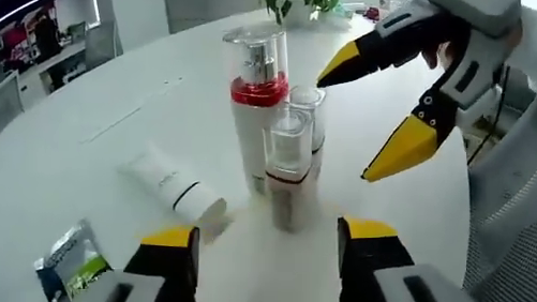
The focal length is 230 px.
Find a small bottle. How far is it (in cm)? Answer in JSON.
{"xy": [289, 184], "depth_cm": 14.7}
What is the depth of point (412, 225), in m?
0.176
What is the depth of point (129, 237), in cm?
18.4
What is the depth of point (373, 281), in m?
0.053
